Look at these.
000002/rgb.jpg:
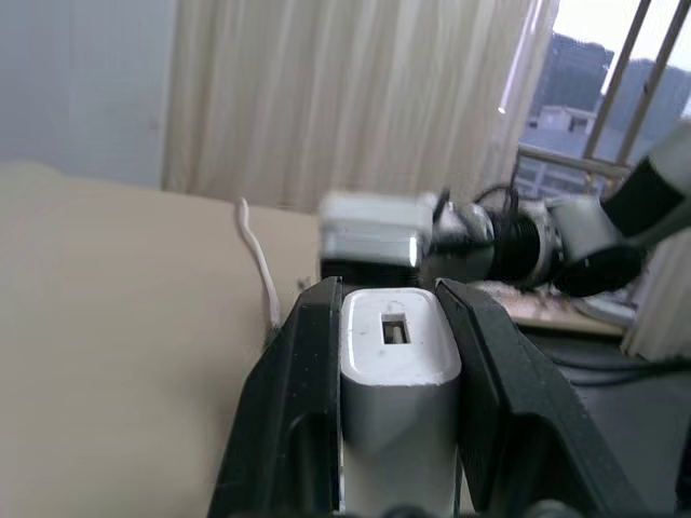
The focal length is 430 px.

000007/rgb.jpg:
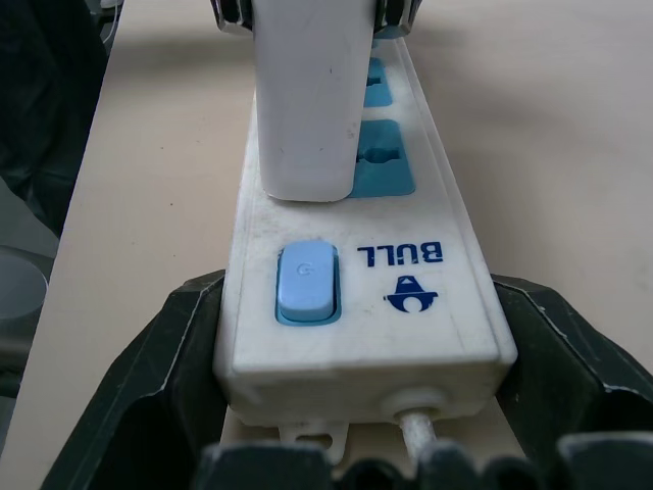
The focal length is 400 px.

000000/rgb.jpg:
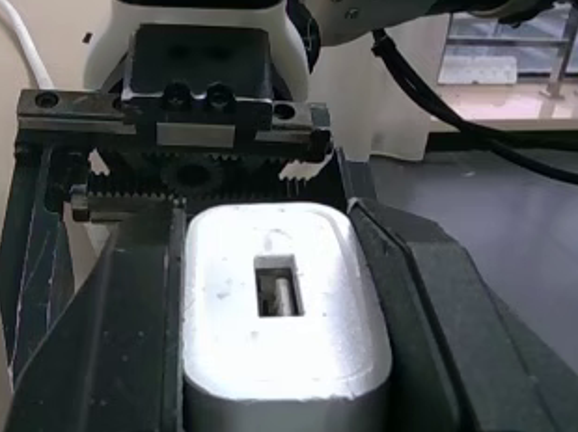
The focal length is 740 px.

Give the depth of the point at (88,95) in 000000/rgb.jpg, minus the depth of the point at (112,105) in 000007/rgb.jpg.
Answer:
-4 centimeters.
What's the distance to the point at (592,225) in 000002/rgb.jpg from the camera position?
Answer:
30 centimeters.
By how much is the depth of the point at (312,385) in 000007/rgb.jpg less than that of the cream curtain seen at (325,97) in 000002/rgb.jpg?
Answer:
111 centimeters.
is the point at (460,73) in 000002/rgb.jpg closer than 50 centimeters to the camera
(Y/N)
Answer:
N.
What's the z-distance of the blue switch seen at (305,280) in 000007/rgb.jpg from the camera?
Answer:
8 centimeters.
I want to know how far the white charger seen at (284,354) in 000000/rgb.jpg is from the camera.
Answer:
8 centimeters.
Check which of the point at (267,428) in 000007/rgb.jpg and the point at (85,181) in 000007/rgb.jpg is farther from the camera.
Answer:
The point at (85,181) in 000007/rgb.jpg.
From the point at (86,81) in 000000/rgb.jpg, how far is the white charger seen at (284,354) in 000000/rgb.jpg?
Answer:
13 centimeters.
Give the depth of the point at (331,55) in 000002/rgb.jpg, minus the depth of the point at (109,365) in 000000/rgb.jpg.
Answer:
108 centimeters.
